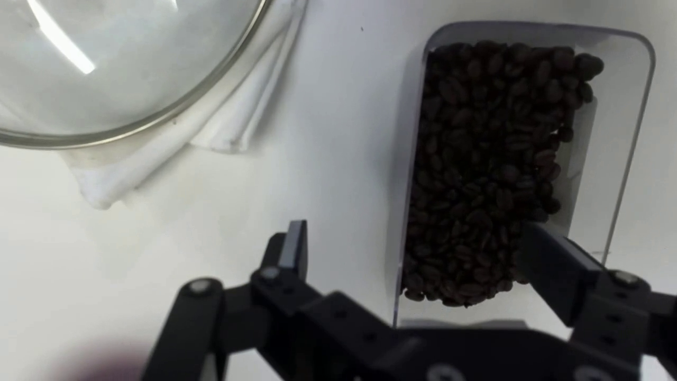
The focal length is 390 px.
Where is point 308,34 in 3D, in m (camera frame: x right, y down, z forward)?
(-0.016, -0.081, 0.200)

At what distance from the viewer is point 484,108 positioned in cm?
18.4

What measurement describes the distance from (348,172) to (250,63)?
7.9 cm

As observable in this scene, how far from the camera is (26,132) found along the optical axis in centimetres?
20.3

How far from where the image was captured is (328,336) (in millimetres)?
87

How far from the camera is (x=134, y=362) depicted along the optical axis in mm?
262

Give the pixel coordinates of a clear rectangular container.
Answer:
(618, 100)

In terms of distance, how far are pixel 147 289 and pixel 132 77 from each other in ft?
0.431

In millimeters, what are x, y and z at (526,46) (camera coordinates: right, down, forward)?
(82, -63, 169)

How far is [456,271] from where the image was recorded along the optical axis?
0.671 ft

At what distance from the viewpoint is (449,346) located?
87 millimetres

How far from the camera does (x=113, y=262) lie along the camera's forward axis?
9.35 inches

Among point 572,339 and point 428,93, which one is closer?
point 572,339

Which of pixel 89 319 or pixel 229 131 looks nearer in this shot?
pixel 229 131

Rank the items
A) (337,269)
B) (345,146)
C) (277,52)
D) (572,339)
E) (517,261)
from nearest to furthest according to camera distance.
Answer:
(572,339), (517,261), (277,52), (345,146), (337,269)

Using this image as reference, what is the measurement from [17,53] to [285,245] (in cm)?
15.9

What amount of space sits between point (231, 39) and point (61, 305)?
19.9cm

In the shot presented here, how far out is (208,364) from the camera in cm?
8.3
